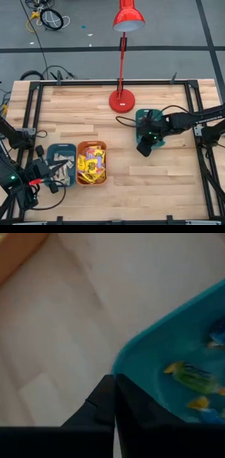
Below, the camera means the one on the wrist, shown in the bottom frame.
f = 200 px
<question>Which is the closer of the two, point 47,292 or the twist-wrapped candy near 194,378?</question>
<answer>The twist-wrapped candy near 194,378</answer>
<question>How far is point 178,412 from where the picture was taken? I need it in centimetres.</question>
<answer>15.8 cm</answer>
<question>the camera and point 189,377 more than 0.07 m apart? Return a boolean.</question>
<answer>True</answer>
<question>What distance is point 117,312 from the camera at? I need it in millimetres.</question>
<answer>196 mm</answer>
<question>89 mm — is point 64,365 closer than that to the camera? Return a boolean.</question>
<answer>False</answer>
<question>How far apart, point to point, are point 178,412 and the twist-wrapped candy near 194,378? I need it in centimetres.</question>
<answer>2.8 cm</answer>
